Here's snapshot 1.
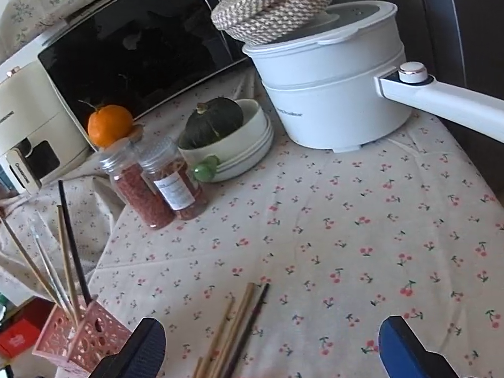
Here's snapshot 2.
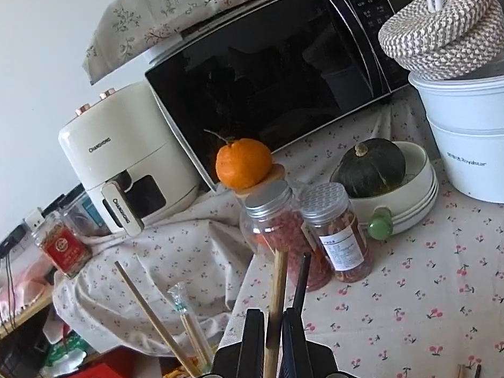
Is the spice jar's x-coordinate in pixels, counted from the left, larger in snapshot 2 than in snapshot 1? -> yes
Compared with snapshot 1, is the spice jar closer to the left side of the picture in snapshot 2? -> no
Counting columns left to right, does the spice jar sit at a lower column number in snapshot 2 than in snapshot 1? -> no
